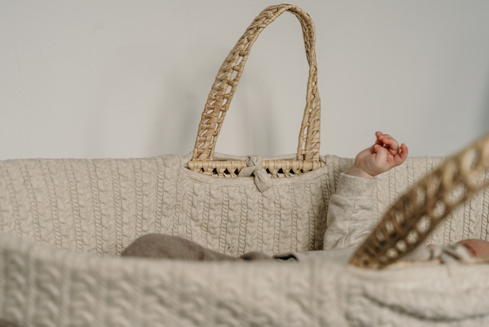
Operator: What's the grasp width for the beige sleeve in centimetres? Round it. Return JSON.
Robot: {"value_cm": 7}
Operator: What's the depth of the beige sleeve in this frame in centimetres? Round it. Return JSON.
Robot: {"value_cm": 98}
